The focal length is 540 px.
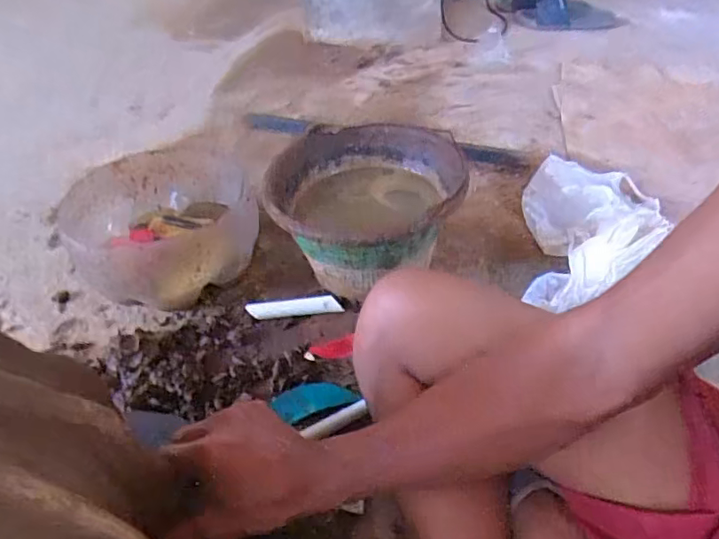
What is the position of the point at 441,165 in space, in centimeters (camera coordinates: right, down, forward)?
(11.7, -14.7, 75.5)

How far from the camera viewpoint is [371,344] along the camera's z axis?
0.512 meters

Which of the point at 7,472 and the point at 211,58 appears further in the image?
the point at 211,58

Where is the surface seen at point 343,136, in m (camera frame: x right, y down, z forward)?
(-0.022, -0.191, 0.778)

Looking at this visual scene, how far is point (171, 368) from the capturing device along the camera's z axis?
2.179 feet

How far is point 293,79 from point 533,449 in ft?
3.665

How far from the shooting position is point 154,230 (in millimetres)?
859

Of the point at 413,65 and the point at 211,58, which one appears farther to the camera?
the point at 211,58

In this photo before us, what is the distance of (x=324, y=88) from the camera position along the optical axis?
4.194ft

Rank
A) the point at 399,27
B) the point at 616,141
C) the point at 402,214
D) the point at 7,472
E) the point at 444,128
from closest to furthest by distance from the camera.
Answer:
the point at 7,472, the point at 402,214, the point at 616,141, the point at 444,128, the point at 399,27

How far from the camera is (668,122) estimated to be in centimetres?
102.9

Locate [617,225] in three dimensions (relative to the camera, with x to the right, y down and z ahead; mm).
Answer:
(340, -58, 685)

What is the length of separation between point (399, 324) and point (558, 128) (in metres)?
0.749

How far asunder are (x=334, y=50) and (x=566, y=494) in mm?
1287

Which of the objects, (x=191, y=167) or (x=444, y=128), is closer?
(x=191, y=167)

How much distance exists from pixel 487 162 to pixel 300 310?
449 millimetres

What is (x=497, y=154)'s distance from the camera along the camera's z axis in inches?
37.59

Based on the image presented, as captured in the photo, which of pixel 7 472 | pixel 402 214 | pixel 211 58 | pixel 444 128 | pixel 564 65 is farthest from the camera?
pixel 211 58

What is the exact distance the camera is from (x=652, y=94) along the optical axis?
3.773ft

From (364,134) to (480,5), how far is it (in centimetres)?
112.1

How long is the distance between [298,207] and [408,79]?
2.159ft

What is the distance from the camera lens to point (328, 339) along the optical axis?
70.6cm

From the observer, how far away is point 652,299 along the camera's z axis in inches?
12.27
